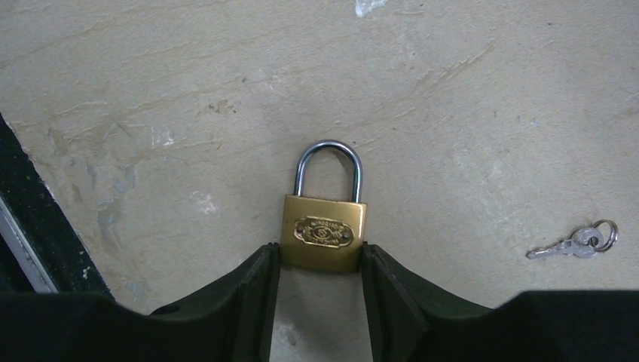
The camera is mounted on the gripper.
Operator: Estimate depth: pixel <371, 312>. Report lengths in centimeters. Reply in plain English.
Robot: Looking through the camera, pixel <371, 312> is about 12 centimeters away.
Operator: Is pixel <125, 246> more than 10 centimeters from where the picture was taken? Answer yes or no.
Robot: yes
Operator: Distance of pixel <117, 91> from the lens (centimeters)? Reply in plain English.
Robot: The camera is separated from pixel <117, 91> by 16 centimeters.
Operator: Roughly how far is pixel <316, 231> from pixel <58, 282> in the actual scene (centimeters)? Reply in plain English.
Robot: Measured in 3D, the distance from pixel <316, 231> to pixel <58, 282> is 13 centimeters.
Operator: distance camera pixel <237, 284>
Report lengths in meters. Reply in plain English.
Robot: Relative to the camera, pixel <237, 284> sits at a depth of 0.09 meters.
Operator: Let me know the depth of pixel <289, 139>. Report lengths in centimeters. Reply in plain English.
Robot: The camera is separated from pixel <289, 139> by 15 centimeters.
